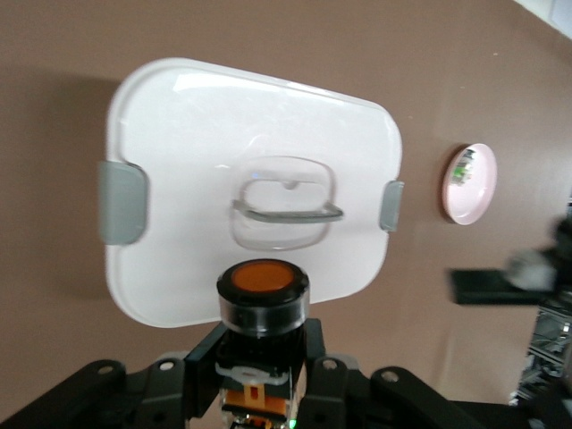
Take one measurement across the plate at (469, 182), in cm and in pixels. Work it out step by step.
Real size ≈ 18.3 cm
Opposite edges: (459, 224), (479, 143)
Size in the image = √((479 − 459)² + (224 − 143)²) = 83 px
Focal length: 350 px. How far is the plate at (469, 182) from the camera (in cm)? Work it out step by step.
Depth = focal length × real size / size in the image = 350 × 18.3 / 83 = 77.2 cm
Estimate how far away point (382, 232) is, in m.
0.438
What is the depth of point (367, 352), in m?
0.730
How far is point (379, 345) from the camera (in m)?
0.746
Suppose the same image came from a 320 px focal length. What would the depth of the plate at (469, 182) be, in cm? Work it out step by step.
Depth = focal length × real size / size in the image = 320 × 18.3 / 83 = 70.6 cm
